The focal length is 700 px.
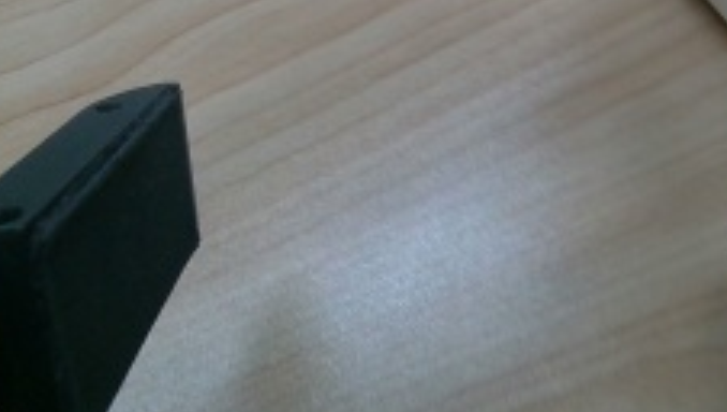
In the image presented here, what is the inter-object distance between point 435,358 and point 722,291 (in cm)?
5.2

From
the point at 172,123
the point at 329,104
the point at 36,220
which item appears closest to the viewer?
the point at 36,220

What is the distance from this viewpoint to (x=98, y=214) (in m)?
0.081

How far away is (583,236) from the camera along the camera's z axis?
0.126 metres

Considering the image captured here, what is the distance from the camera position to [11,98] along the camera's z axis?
0.153 m

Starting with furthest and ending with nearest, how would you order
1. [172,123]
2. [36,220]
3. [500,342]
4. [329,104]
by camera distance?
[329,104]
[500,342]
[172,123]
[36,220]

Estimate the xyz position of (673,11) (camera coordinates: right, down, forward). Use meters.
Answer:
(0.067, -0.042, 0.143)

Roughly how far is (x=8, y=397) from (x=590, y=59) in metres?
0.116

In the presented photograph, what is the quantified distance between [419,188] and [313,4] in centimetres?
5.1

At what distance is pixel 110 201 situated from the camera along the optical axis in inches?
3.30

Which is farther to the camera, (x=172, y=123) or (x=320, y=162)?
(x=320, y=162)

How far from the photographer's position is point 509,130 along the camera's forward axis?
0.447ft

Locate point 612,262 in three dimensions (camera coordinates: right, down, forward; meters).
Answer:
(0.045, 0.010, 0.124)

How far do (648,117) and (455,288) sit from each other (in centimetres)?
5.2

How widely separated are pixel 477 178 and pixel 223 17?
68mm

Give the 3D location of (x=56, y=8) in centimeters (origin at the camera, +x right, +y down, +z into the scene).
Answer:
(-7.0, -4.5, 16.2)

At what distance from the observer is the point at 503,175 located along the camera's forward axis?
0.133m

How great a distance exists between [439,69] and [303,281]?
0.169 feet

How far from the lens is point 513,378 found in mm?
118

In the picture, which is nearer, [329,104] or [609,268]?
[609,268]

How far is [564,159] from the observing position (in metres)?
0.133

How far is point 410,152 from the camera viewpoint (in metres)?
0.137
